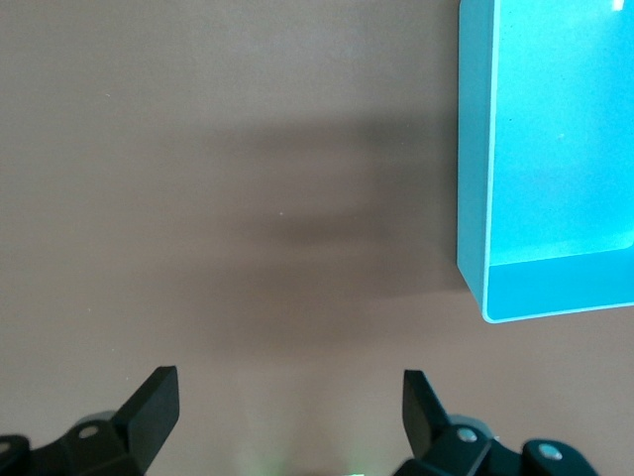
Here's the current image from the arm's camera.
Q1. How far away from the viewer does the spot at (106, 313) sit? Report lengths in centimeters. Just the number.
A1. 49.2

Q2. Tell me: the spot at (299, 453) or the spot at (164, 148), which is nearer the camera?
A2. spot at (164, 148)

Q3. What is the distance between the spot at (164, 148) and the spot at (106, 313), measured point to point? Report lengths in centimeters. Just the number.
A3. 23.7

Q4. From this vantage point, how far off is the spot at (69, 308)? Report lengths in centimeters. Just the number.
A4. 48.8

